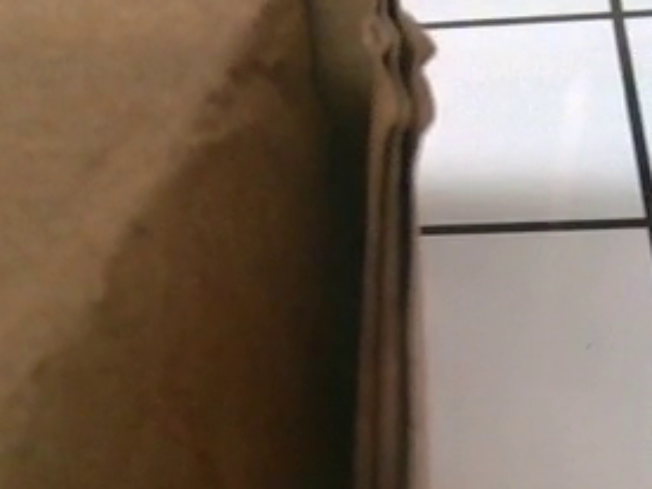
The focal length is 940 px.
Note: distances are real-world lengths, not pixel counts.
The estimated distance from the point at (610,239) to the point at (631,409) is 6 cm.
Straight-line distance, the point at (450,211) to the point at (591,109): 6 cm.
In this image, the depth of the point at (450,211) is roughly 27 cm.
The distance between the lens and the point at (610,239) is 25 cm.
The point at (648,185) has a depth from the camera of 26 cm.
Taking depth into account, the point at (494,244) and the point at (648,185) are 5 cm apart.
